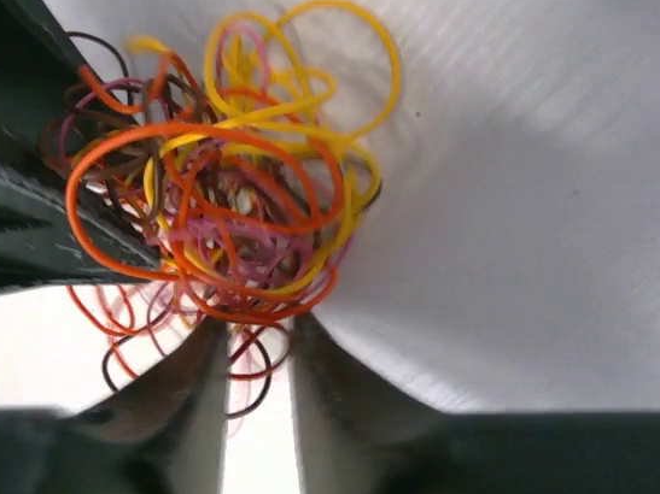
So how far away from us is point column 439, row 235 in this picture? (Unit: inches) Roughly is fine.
The depth of point column 439, row 235 is 5 in.
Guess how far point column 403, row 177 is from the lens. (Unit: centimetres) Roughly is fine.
Looking through the camera, point column 403, row 177 is about 14 cm away.
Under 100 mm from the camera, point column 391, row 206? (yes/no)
no
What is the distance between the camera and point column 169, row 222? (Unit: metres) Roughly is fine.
The distance from the camera to point column 169, row 222 is 0.13 m.
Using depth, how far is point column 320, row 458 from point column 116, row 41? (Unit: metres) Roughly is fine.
Point column 320, row 458 and point column 116, row 41 sit about 0.15 m from each other.
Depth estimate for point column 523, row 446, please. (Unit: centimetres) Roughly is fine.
In camera coordinates, point column 523, row 446 has a depth of 3 cm.
